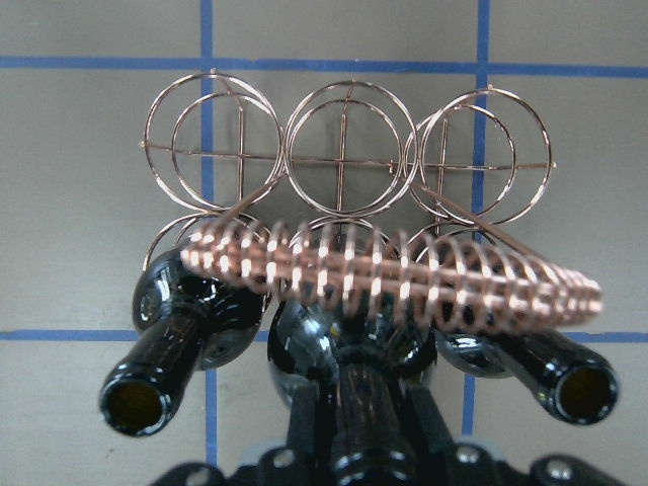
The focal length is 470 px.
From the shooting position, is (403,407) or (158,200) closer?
(403,407)

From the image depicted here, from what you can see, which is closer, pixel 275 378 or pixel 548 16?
pixel 275 378

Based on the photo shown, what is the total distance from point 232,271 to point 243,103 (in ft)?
1.097

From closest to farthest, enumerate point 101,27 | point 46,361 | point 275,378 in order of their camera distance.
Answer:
point 275,378, point 101,27, point 46,361

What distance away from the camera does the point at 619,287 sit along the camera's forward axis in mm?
431

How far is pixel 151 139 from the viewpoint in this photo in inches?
16.08

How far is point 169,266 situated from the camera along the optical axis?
0.861 feet

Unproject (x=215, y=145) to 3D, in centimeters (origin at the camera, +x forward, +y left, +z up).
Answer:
(41.0, 9.7, 8.5)

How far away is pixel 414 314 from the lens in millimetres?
169

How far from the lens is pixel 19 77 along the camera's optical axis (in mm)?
400

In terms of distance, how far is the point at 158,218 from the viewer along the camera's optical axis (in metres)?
0.416

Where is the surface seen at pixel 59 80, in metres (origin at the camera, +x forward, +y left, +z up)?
(0.401, 0.228, 0.139)

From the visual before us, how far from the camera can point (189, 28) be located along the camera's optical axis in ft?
1.311

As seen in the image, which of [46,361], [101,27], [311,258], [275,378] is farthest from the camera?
[46,361]

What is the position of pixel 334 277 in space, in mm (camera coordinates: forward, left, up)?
(103, -2, -8)

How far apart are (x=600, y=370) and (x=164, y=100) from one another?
0.375 m

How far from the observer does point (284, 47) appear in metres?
0.403

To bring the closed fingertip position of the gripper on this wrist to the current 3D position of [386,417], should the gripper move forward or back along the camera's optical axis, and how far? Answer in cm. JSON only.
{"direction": "back", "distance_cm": 3.3}

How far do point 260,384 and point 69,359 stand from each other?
17.5 cm

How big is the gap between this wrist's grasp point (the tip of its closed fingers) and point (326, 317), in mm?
40

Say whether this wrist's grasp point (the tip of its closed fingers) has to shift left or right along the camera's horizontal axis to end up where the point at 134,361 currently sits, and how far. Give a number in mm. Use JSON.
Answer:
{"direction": "left", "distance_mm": 82}

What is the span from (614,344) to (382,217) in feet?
0.817

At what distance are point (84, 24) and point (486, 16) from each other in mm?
343

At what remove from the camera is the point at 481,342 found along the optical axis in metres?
0.252

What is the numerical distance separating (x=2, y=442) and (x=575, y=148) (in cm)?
58.8

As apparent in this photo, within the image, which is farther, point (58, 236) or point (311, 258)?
point (58, 236)

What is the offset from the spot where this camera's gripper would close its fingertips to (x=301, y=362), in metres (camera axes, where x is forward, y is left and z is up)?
(0.026, 0.022, 0.010)
